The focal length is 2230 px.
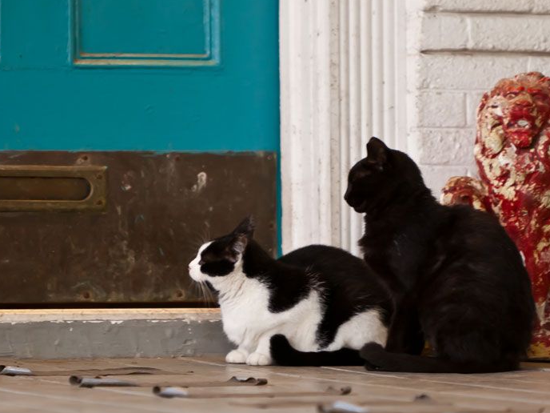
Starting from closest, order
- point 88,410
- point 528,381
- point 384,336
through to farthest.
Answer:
point 88,410 → point 528,381 → point 384,336

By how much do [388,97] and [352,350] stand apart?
47.7 inches

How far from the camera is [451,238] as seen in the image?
6.13m

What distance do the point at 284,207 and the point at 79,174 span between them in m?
0.73

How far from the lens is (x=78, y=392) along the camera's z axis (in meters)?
4.88

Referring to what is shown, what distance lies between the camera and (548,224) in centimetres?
679

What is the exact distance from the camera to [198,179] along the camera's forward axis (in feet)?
24.9

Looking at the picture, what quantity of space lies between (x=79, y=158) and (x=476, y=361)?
6.78 feet

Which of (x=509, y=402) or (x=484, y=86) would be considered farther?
(x=484, y=86)

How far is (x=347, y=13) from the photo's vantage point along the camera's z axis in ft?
24.3

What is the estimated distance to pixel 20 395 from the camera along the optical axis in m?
4.75

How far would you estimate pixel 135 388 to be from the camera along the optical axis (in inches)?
198

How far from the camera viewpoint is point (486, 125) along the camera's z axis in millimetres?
6823

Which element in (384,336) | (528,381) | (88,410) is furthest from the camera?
(384,336)

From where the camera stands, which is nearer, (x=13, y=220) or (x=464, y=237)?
(x=464, y=237)

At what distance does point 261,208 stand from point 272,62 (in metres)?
0.50

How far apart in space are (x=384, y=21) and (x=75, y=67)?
3.40 feet

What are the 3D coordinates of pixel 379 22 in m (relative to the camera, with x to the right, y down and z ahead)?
(0.35, -0.61, 7.41)

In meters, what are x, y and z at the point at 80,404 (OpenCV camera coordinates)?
(-0.38, 0.39, 4.37)

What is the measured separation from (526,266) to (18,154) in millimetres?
1739

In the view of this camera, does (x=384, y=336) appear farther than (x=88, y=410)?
Yes

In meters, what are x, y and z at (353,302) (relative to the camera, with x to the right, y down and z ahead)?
(0.23, 0.28, 6.65)

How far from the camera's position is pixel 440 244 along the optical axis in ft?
20.1
